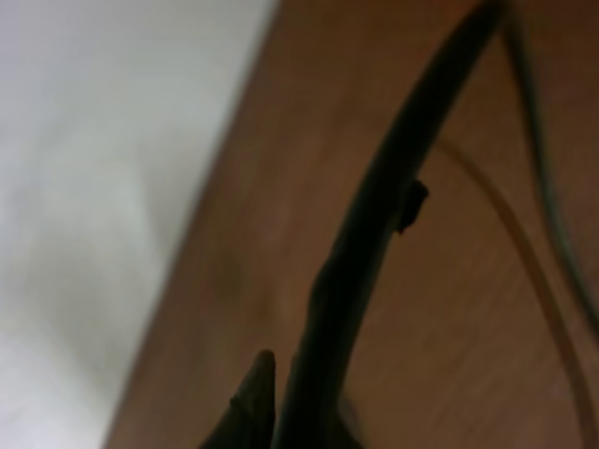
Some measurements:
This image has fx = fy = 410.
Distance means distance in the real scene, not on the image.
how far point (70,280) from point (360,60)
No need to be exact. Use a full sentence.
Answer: A straight line from point (70,280) to point (360,60) would be 26 cm long.
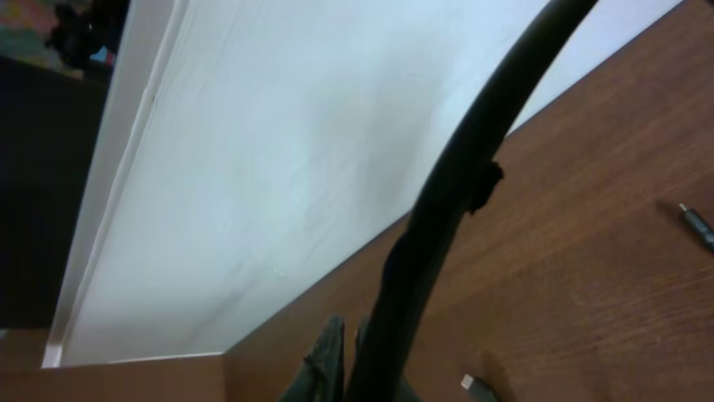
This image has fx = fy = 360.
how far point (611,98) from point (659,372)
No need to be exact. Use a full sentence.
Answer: A straight line from point (611,98) to point (659,372) would be 25 cm long.
